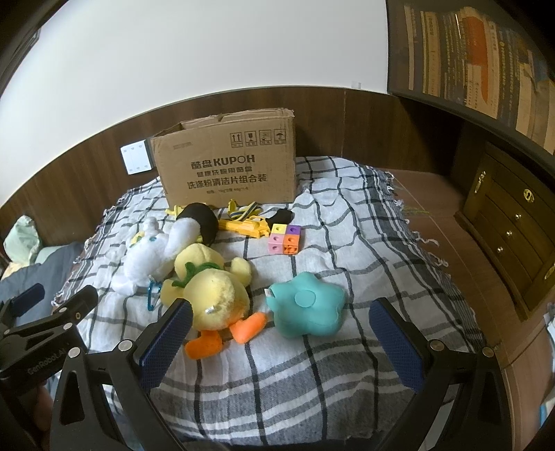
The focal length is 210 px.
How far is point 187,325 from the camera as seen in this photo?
9.3 centimetres

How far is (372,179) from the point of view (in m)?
0.43

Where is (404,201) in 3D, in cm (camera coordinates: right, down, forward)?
(26.8, -8.0, 40.0)

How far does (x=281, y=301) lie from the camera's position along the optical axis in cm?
20.4

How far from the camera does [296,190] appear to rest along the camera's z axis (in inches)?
14.27

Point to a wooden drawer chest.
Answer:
(513, 222)

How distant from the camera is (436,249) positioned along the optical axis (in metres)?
0.29

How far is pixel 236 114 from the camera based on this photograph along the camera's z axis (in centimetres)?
39.0

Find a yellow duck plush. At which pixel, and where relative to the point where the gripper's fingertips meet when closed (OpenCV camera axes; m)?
(208, 291), offset (-0.062, 0.009, 0.043)

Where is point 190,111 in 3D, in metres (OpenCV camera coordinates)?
(-0.211, -0.301, 0.411)

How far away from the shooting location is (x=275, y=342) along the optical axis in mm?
192

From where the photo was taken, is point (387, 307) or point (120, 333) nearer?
point (387, 307)

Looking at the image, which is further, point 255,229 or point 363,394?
point 255,229

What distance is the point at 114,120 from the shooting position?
0.41m

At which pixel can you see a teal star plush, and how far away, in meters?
[307,308], 0.197 meters

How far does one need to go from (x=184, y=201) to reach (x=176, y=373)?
285mm

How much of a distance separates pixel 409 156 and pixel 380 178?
0.18 metres

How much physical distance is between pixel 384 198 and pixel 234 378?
381 mm

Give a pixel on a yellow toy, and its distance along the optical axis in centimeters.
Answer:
[242, 227], 31.3 centimeters

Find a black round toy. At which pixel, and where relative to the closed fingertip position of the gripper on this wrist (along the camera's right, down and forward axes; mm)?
[203,216], offset (-108, -67, 156)

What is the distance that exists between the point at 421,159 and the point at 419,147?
0.140ft

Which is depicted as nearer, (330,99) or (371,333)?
(371,333)
